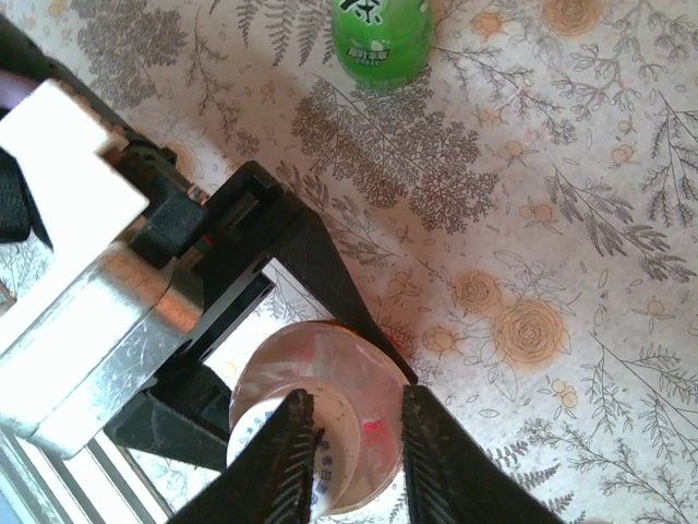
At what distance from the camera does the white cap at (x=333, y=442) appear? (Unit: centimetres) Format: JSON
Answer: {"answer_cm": 9.6}
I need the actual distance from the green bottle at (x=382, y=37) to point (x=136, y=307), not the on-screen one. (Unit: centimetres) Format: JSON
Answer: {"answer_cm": 21.9}
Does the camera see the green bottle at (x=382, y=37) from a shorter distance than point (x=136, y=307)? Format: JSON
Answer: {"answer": false}
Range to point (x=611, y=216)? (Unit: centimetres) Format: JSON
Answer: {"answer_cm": 26.9}
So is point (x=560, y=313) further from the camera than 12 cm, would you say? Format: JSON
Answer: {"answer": true}
